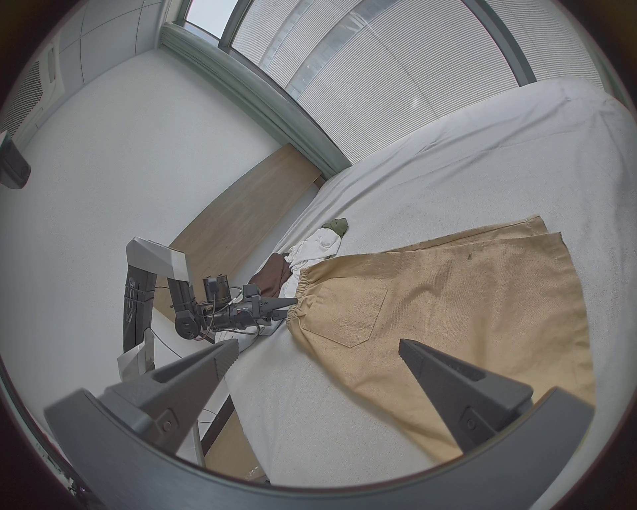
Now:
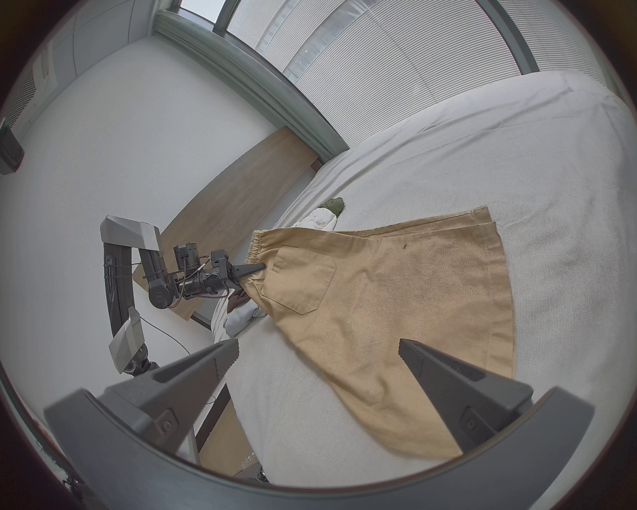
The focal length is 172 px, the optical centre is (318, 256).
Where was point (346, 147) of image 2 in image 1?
[349, 164]
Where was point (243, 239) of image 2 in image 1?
[248, 255]
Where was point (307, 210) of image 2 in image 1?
[310, 229]
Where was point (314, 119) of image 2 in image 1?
[317, 136]
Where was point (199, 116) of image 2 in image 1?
[205, 132]
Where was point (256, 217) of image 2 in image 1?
[261, 233]
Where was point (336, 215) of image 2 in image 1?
[340, 236]
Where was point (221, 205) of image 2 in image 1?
[227, 221]
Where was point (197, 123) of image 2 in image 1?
[203, 139]
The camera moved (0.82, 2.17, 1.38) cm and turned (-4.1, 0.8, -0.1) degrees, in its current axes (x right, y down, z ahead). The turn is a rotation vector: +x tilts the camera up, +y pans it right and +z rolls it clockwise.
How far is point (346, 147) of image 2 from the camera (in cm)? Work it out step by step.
Same point in image 1: (349, 164)
Lens distortion: too large to triangulate
Depth ~ 119.4 cm
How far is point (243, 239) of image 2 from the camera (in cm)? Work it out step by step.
Same point in image 1: (248, 255)
Lens distortion: small
Corrected for the turn = (248, 255) rotated by (4.1, -0.8, 0.1) degrees = (245, 242)
Disparity in y = 242 - 239 = 3 px, too small to triangulate
Depth ~ 97.4 cm
